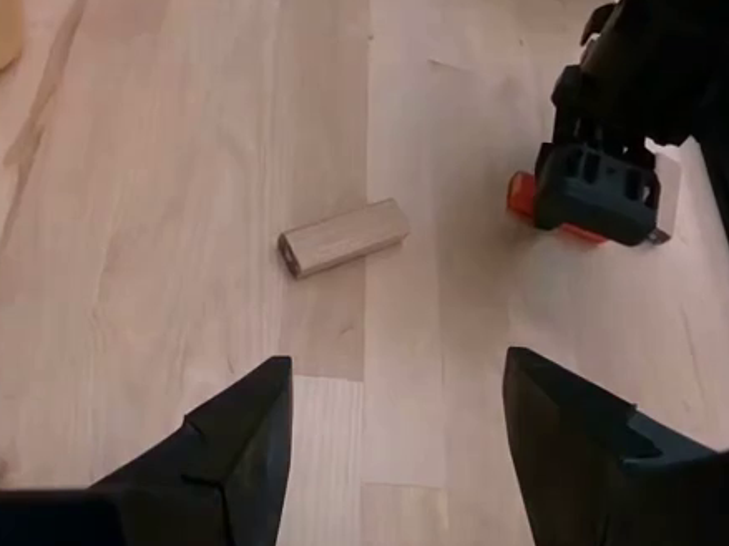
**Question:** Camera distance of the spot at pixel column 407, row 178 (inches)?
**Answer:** 14.0 in

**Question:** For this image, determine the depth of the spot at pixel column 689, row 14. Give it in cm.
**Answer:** 24.3 cm

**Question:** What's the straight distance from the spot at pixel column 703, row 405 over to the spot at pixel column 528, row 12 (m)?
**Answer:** 0.342 m

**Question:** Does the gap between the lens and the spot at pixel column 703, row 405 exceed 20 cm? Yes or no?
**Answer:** yes

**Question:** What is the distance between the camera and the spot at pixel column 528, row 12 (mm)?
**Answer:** 479 mm

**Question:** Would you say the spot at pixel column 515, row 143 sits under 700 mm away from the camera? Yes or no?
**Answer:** yes

